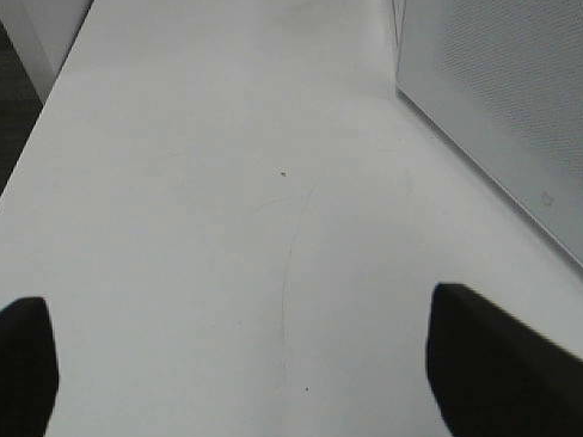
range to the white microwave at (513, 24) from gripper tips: 328 millimeters
